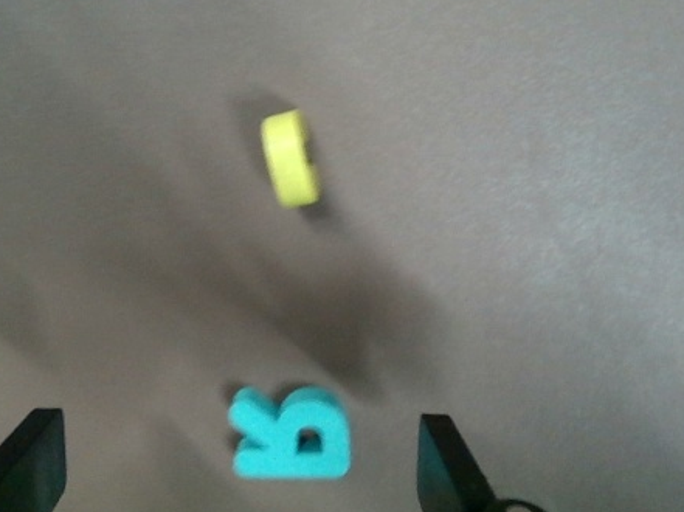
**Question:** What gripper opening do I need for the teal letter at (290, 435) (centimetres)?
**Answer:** 3.2 cm

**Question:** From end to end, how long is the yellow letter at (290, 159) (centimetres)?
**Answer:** 2.3 cm

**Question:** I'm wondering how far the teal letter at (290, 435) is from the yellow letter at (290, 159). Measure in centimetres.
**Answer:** 8.3 cm

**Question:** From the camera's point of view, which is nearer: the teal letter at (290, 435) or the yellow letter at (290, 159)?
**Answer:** the yellow letter

